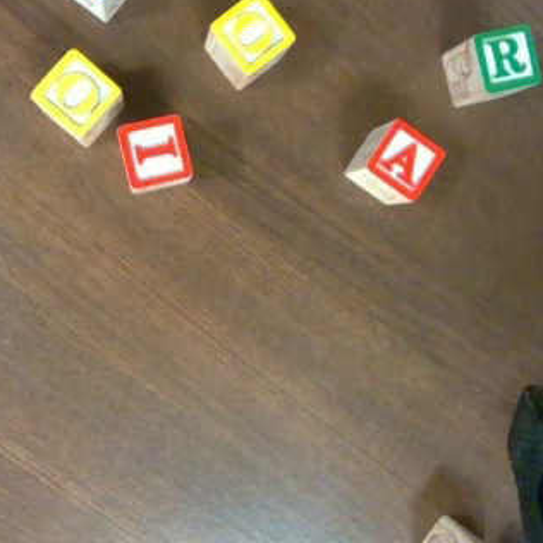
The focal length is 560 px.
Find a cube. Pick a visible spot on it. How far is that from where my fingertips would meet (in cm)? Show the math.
Where the fingertips would meet: at (196, 432), depth ≈ 9.5 cm
Cube: at (248, 42), depth ≈ 26.1 cm
Ahead = object depth − fingertip depth = 26.1 − 9.5 = 16.6 cm
Right of the fingertips ≈ 2.2 cm
Down from the fingertips ≈ -12.4 cm
Total distance = √(ahead² + right² + down²) = √(16.6² + 2.2² + (-12.4)²) = 20.8 cm
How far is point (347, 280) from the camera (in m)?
0.296
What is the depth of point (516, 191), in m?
0.304
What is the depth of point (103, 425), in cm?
28.6
